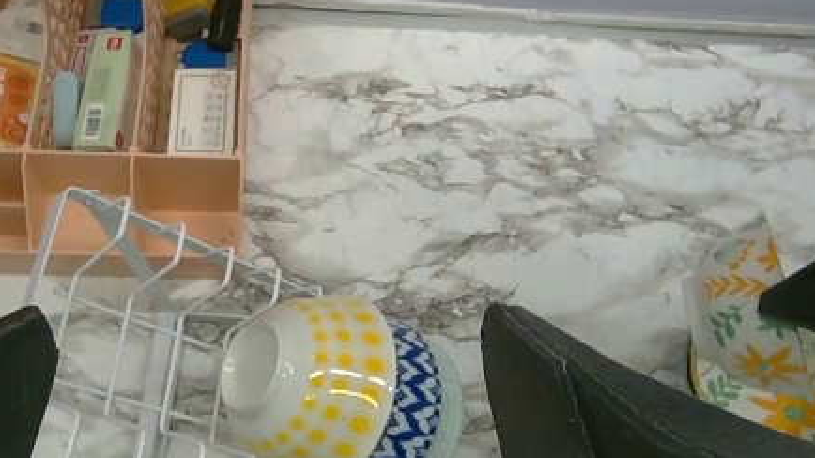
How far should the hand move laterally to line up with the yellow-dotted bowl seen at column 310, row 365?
Right by 1.2 centimeters

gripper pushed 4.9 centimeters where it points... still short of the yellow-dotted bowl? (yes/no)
Yes

